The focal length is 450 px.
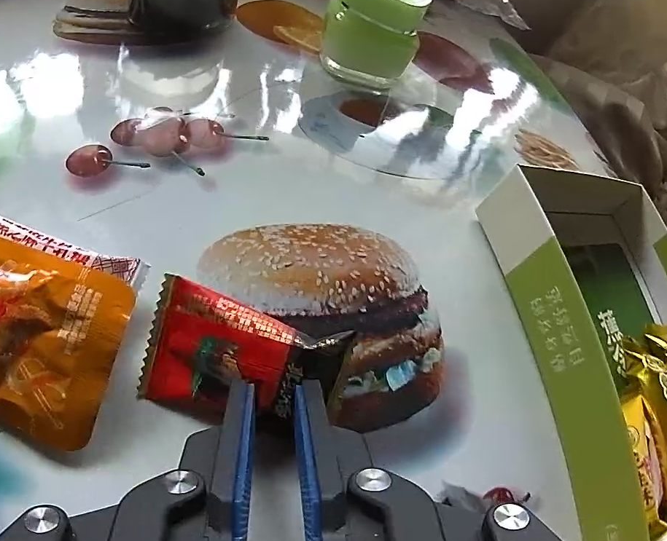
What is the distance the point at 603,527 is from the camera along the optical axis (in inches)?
5.48

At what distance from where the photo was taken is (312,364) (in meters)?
0.12

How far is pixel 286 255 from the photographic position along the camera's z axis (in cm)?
16.6

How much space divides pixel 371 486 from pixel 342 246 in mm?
113

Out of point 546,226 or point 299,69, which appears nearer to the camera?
point 546,226

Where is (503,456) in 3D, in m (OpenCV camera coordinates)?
(0.068, 0.071, 0.156)

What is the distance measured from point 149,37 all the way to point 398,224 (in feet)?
0.55

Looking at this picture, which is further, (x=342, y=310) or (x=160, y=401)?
(x=342, y=310)

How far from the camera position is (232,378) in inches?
4.61

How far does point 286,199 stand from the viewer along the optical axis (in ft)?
0.59

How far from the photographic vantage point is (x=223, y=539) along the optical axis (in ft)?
0.21

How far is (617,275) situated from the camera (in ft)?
0.79

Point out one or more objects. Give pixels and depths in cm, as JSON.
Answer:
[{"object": "box", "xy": [528, 258], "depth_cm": 18.4}, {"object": "table", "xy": [40, 112], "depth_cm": 15.9}]

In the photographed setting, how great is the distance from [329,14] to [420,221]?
0.13 metres

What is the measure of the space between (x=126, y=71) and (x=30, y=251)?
121 millimetres

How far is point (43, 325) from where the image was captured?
4.17 inches

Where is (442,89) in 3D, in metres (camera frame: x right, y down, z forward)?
(0.076, -0.120, 0.278)

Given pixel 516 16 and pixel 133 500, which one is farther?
pixel 516 16
